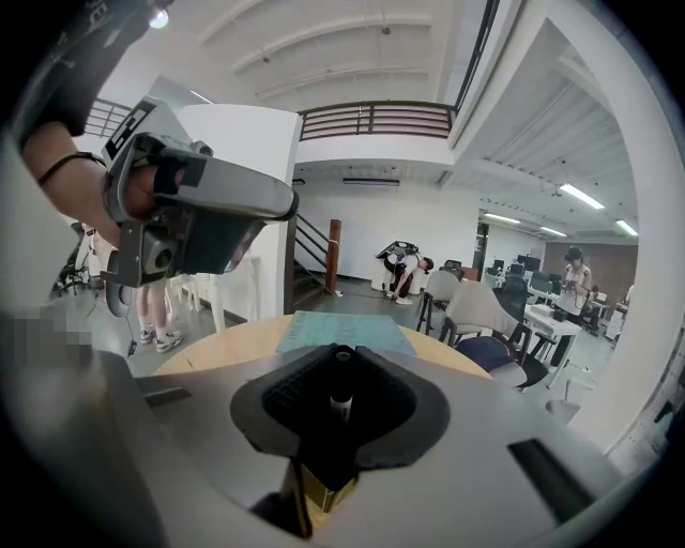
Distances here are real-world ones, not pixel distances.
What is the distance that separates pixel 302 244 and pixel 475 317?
108.01 inches

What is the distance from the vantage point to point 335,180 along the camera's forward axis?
373.8 centimetres

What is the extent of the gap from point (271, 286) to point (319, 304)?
44.84 inches

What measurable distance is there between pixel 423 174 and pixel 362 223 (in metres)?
1.738

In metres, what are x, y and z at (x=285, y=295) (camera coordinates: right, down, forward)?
(-0.603, 0.248, 1.596)

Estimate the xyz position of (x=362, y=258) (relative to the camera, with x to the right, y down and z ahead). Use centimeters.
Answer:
(43.1, -31.6, 382.3)

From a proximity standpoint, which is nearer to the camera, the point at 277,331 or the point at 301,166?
the point at 277,331

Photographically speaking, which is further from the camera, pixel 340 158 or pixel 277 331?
pixel 340 158

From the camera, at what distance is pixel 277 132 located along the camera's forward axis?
1155 mm

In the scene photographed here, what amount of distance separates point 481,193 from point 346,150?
3.331 metres

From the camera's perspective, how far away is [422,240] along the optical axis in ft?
11.161

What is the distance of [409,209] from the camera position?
338.3 centimetres

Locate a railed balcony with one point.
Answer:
[375, 119]

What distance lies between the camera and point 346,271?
13.035 feet

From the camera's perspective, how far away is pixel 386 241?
3.615 m

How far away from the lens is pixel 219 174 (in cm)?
7.9

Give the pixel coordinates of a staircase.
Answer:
[311, 257]

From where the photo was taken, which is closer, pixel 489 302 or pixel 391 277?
pixel 489 302

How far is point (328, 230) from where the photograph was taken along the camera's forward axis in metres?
3.963
